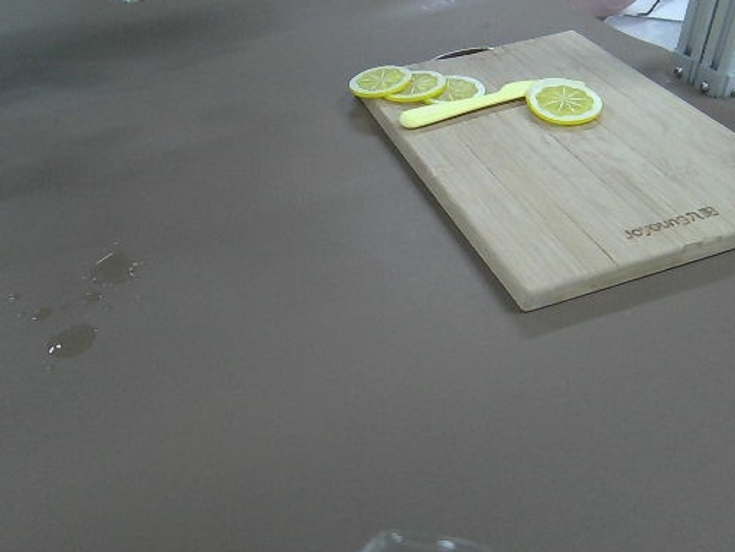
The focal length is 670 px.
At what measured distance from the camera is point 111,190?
0.54 m

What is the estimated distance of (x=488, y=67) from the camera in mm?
629

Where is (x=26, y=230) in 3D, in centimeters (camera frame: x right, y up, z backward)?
(-25.8, 3.4, -50.5)

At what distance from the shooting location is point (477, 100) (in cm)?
56.5

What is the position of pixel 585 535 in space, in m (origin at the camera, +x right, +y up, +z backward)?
(0.099, -0.117, -0.302)

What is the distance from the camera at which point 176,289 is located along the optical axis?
44.5 cm

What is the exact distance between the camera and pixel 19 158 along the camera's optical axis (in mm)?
588

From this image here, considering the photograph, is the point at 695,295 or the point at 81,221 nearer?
the point at 695,295

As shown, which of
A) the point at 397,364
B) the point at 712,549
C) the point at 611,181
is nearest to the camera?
the point at 712,549

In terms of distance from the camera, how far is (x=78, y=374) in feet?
1.29

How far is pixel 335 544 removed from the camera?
30.5 centimetres

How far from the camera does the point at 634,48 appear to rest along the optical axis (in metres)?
0.67

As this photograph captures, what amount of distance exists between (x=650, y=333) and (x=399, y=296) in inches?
5.94

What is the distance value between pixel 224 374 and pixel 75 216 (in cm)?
21.9

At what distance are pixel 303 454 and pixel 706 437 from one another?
0.20m

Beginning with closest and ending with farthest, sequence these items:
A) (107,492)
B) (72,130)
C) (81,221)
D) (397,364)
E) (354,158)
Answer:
(107,492) → (397,364) → (81,221) → (354,158) → (72,130)

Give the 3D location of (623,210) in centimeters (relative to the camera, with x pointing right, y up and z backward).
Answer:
(17.3, 4.5, -45.3)

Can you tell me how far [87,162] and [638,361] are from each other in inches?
18.30

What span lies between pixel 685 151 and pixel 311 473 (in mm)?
369

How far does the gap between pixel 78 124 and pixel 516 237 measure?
43.2cm

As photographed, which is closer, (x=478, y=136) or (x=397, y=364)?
(x=397, y=364)

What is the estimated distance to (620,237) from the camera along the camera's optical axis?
431 millimetres

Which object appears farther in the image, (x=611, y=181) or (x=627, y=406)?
(x=611, y=181)
